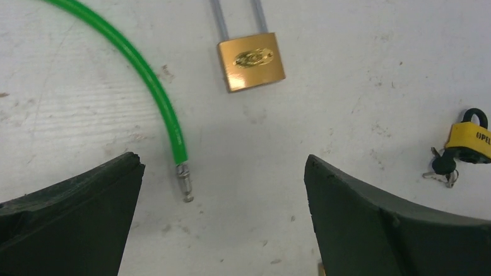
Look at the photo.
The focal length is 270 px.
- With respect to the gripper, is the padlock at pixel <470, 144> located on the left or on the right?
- Hmm, right.
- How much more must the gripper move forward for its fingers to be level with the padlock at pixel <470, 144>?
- The padlock at pixel <470, 144>: 10.5 cm.
